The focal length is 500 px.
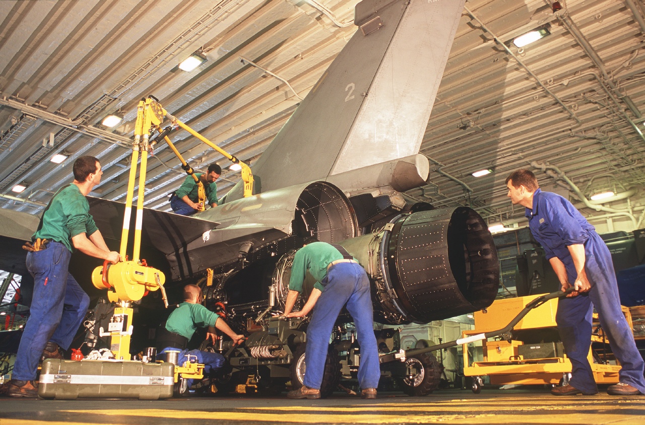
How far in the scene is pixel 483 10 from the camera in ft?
24.4

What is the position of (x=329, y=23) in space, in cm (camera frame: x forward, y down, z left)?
(778, -295, -11)

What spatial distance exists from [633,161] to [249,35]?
31.1ft

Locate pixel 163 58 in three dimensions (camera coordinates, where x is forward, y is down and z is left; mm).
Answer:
(8172, -2520, 2611)

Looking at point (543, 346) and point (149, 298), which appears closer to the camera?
point (543, 346)

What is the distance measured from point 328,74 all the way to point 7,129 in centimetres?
748

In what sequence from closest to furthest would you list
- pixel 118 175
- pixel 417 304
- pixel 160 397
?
pixel 160 397 < pixel 417 304 < pixel 118 175

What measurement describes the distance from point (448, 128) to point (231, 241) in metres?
6.71

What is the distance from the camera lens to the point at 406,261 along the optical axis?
15.5 feet

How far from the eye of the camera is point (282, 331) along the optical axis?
511cm

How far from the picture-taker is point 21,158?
11.5 m

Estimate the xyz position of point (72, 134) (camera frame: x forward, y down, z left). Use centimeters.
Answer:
(1056, -165, 529)

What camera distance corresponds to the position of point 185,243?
6246 millimetres

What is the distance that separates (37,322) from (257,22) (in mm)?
5470

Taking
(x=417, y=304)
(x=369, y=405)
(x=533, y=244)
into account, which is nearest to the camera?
(x=369, y=405)

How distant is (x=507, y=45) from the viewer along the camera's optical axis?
8.05 meters

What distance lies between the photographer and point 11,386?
392cm

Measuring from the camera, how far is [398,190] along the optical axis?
16.9ft

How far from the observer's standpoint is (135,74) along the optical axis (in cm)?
858

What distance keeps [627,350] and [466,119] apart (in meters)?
7.09

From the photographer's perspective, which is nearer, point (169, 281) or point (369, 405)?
point (369, 405)

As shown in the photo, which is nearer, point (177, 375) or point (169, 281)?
point (177, 375)

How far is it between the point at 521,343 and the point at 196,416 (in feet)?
15.4
